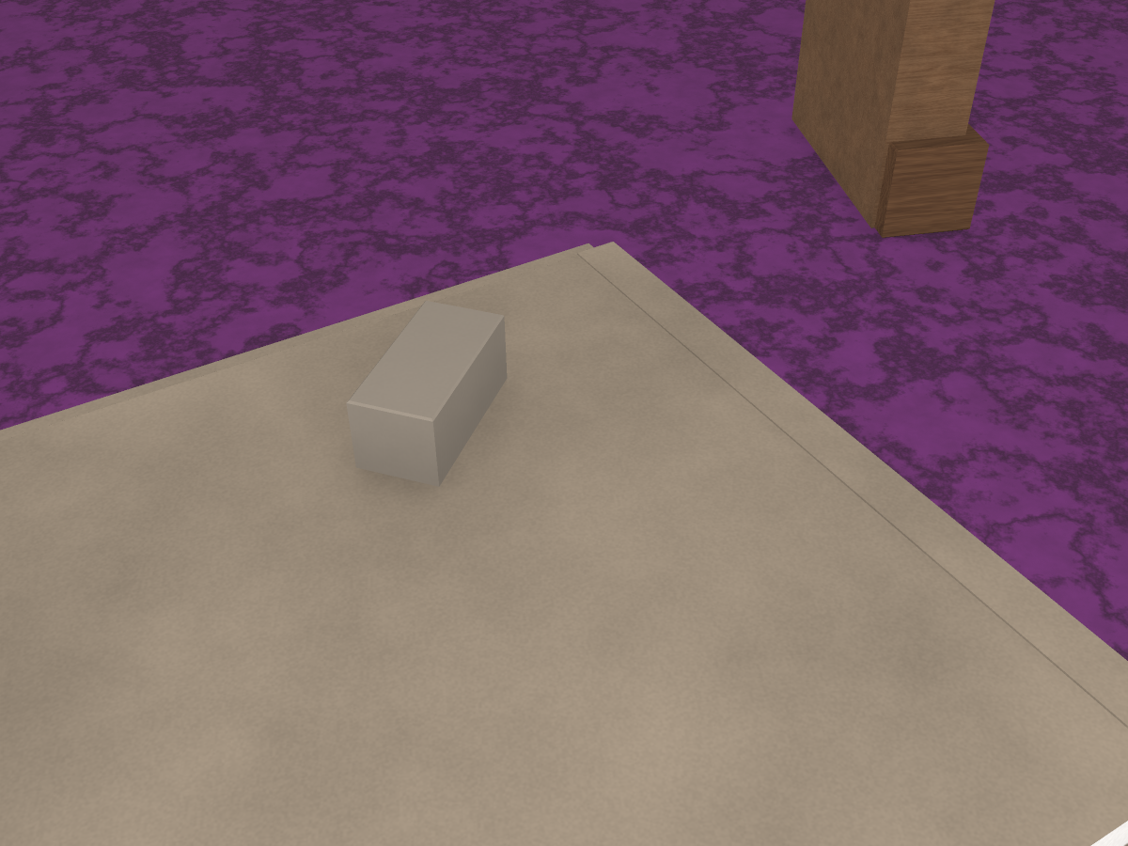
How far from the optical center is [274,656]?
0.742 ft

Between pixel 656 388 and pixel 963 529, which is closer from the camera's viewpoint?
pixel 963 529

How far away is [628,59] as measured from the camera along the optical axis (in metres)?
3.504

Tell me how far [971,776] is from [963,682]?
0.020 m

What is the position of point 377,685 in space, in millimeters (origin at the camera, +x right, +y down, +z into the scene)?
(-34, 48, 221)

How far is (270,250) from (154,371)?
18.47 inches

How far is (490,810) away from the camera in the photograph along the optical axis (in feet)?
0.658

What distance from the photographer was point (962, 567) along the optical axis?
0.794 ft

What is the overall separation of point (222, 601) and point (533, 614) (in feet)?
0.200

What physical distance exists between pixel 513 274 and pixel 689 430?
0.078m

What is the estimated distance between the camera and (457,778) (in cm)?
20.5

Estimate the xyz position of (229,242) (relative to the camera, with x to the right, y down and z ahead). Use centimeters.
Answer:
(-74.9, -40.6, 272.9)

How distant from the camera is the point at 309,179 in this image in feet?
9.700

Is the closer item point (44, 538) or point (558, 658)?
point (558, 658)

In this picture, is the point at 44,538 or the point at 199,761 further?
the point at 44,538

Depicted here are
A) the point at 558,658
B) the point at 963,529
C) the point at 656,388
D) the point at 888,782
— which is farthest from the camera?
the point at 656,388

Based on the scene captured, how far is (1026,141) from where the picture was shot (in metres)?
3.086

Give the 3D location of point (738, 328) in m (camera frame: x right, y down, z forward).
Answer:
(0.351, -0.190, 2.452)

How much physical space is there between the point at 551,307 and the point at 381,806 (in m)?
0.150

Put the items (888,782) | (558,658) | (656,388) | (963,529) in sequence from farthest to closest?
(656,388) > (963,529) > (558,658) > (888,782)

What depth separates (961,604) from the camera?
235 mm

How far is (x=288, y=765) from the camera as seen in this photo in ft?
0.681

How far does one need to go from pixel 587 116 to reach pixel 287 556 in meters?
3.090
